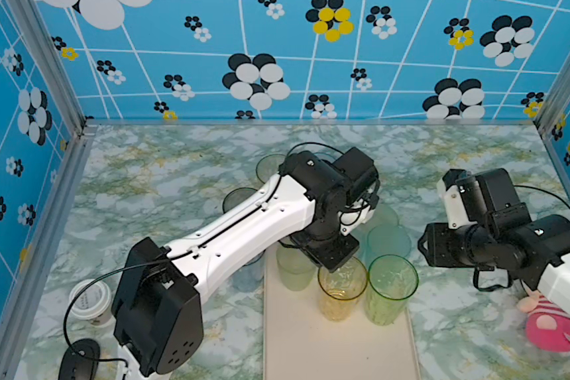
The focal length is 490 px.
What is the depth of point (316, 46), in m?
1.11
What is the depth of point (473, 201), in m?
0.64
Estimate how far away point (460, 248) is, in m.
0.69
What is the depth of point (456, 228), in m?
0.72
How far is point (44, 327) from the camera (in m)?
0.91
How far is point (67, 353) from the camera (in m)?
0.85
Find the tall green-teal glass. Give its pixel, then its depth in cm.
(392, 239), 88.3 cm
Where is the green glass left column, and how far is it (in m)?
(388, 274), 0.845 m
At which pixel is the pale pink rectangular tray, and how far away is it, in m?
(319, 364), 0.844 m
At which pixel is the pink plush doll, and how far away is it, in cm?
(549, 327), 83.0 cm
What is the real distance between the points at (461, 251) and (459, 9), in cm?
58.5
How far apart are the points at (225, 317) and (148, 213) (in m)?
0.30
